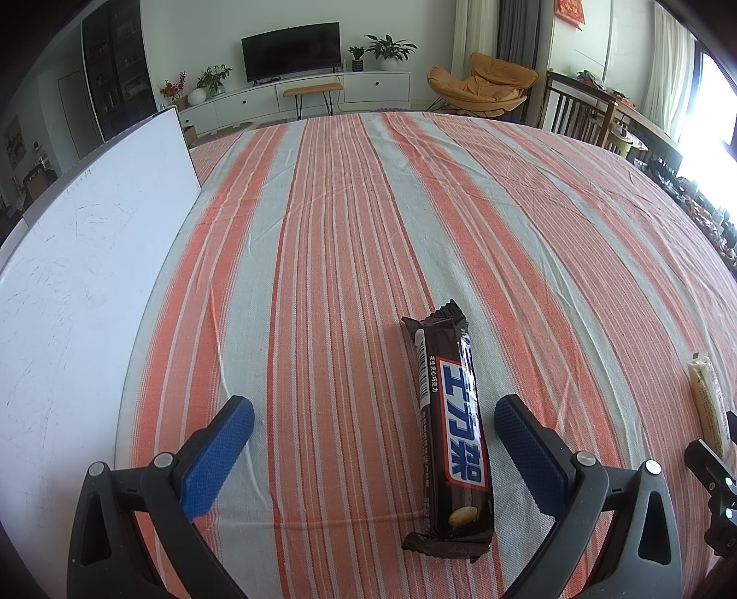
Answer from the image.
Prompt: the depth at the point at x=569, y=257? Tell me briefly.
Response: 0.171m or so.

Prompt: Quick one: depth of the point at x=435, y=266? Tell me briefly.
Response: 0.162m from the camera.

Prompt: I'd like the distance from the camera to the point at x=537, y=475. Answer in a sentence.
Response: The camera is 0.068m from the point at x=537, y=475.

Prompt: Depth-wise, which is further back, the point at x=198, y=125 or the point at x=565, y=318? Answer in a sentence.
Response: The point at x=198, y=125 is the farther one.

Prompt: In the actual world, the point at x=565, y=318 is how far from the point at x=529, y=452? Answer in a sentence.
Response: They're about 0.098m apart.

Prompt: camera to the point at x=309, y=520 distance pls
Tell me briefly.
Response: Estimated at 0.086m.

